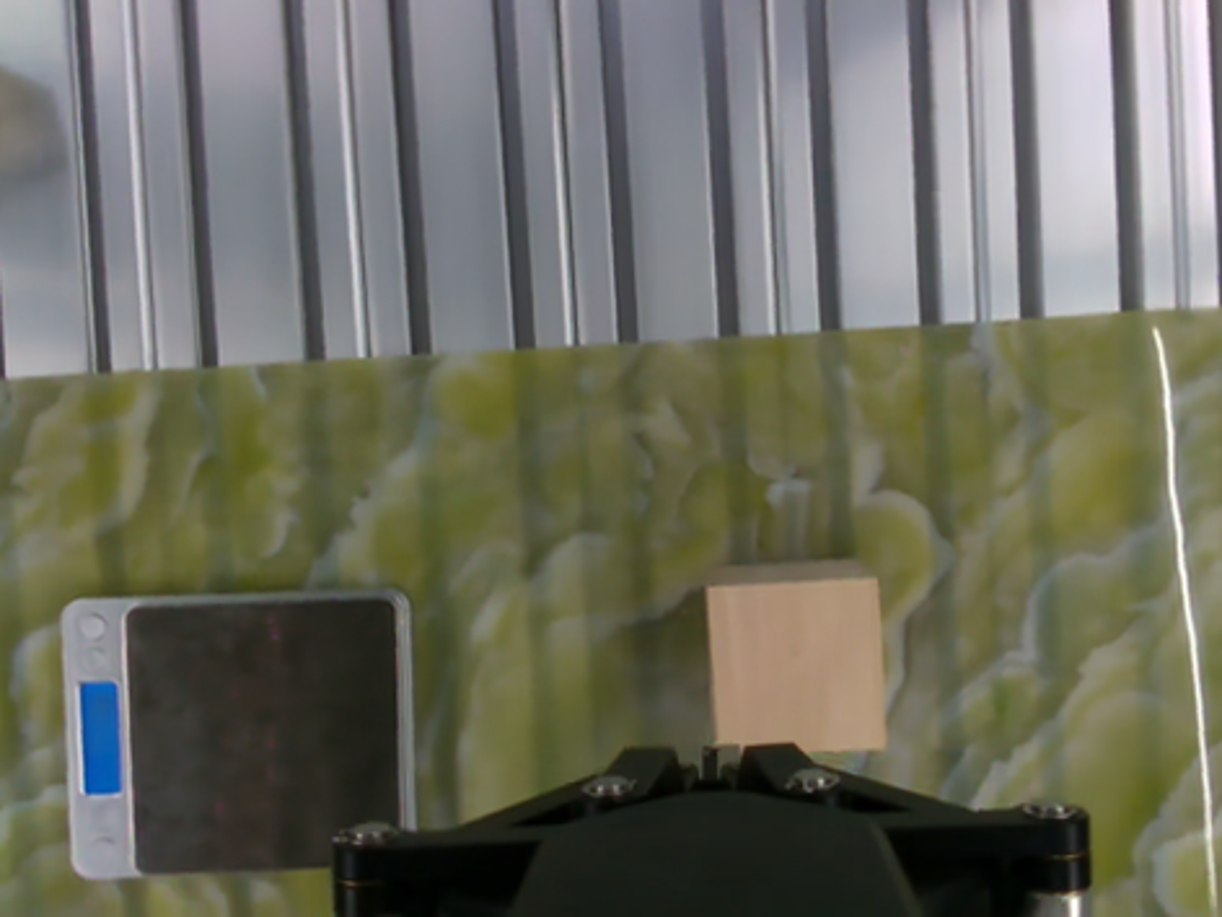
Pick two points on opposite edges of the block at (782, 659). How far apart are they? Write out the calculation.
Actual size ≈ 5.9 cm
Endpoints: (711, 664), (882, 654)
Apparent size = √((882 - 711)² + (664 - 654)²) = 171 px
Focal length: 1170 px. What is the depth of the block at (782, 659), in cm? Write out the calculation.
Depth = focal length · actual size / apparent size = 1170 · 5.9 / 171 = 40.4 cm
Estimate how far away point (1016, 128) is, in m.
0.461
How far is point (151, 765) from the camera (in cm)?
43.6
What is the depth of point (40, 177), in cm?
44.3
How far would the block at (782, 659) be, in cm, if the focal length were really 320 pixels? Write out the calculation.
Depth = focal length · actual size / apparent size = 320 · 5.9 / 171 = 11.0 cm
